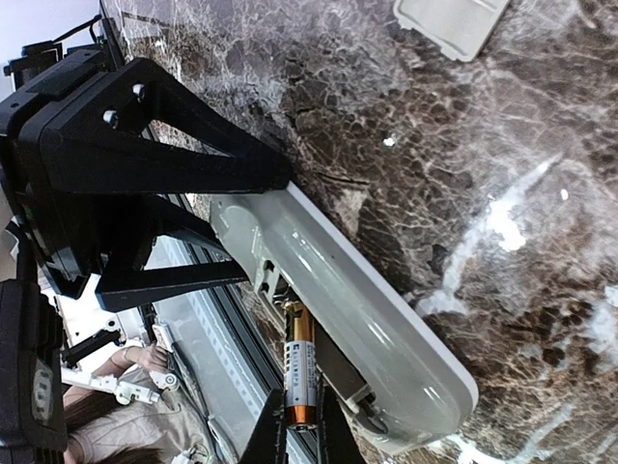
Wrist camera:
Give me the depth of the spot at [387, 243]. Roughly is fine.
roughly 94mm
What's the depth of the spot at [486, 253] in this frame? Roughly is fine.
roughly 69mm
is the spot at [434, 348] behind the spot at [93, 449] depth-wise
no
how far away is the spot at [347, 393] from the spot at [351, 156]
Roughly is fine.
roughly 72mm
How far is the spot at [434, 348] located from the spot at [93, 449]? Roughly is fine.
roughly 947mm
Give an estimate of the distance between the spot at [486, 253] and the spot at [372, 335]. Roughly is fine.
roughly 37mm
